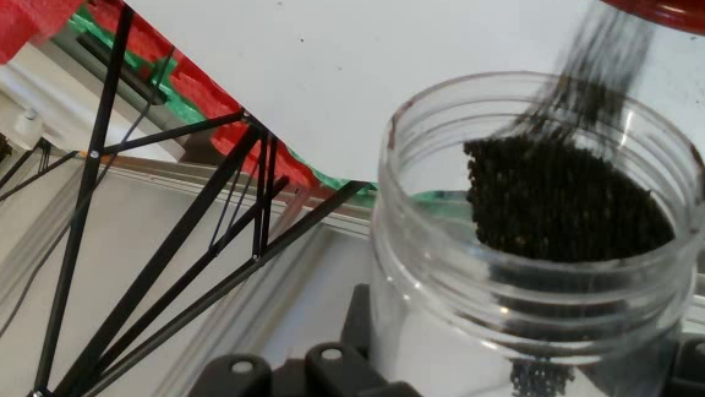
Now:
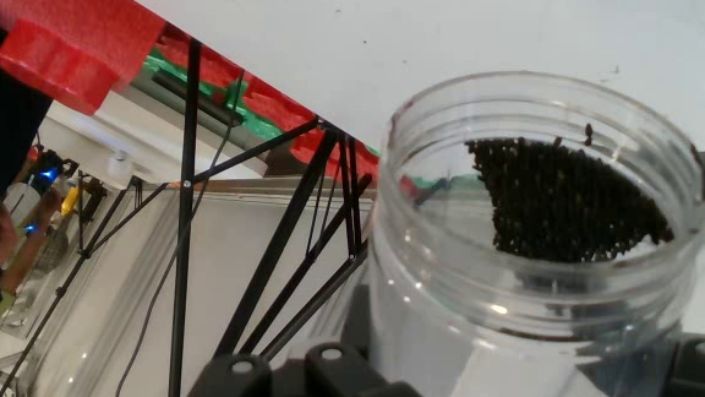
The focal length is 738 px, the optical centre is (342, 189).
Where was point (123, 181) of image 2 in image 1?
[29, 142]
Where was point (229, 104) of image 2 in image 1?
[153, 80]
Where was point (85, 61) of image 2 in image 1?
[5, 6]
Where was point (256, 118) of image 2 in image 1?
[180, 100]
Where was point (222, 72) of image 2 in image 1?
[151, 46]
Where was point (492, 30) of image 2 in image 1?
[431, 52]
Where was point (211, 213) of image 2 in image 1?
[115, 189]
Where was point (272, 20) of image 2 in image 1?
[211, 0]
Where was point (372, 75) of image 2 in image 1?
[305, 76]
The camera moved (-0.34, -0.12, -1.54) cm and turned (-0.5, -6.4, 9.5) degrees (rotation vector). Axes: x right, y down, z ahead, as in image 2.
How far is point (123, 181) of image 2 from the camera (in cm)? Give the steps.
Same point in image 1: (29, 142)
Lens distortion: small
With the camera's turn undone = (29, 142) rotated by (0.5, 6.4, -9.5) degrees = (118, 181)
Shift in x = 118 − 123 = -5 px, too small to triangulate
Estimated depth ≈ 217.0 cm
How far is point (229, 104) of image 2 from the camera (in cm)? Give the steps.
Same point in image 1: (153, 80)
Lens distortion: small
With the camera's turn undone = (153, 80) rotated by (0.5, 6.4, -9.5) degrees = (223, 101)
Shift in x = 223 − 229 = -6 px, too small to triangulate
Estimated depth ≈ 119.6 cm
